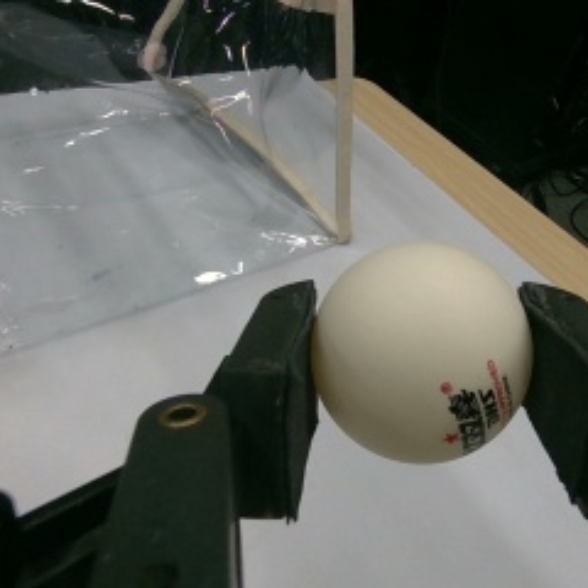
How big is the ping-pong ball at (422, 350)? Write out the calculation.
True span ≈ 3.7 cm
Edges: (422, 243), (422, 461)
Span in the image = 461 - 243 = 218 px
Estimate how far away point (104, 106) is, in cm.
44.2
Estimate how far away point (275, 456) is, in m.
0.072
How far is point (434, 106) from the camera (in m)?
1.587
